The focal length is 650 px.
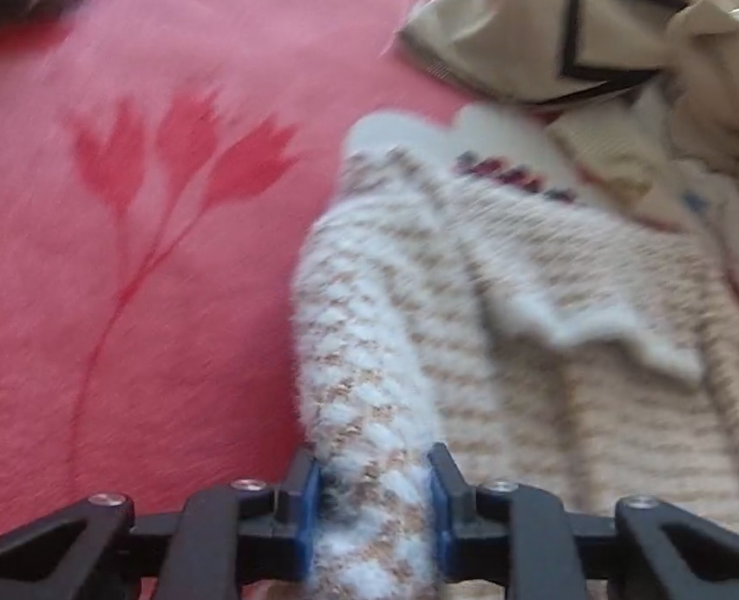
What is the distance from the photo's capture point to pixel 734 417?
32.2cm

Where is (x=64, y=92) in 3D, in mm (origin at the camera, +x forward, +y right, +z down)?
(319, -170, -116)

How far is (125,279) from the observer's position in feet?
0.88

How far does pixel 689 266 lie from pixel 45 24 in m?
0.44

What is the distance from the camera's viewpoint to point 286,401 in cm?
26.4

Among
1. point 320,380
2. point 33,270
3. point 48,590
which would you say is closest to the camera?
point 48,590

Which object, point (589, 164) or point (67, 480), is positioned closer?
point (67, 480)

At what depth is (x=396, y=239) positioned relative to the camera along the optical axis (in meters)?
0.28

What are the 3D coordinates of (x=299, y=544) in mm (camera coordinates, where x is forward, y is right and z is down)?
(99, -11, 40)

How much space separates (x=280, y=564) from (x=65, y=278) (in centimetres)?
20.2

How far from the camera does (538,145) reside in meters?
0.46

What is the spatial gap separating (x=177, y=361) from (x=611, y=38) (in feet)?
1.29

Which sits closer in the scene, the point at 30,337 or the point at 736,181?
the point at 30,337

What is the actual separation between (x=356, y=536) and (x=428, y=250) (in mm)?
179

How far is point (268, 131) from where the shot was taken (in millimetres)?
359

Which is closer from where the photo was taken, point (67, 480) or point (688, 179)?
point (67, 480)

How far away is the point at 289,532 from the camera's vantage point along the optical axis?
0.10 meters

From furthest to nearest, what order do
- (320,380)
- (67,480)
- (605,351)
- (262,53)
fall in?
1. (262,53)
2. (605,351)
3. (67,480)
4. (320,380)

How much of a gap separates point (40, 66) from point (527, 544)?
0.36 m

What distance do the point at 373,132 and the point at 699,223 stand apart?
266 mm

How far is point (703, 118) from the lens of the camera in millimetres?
435

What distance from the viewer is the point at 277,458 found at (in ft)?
0.81

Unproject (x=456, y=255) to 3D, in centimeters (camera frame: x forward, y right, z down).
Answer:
(29.7, 4.0, -2.1)
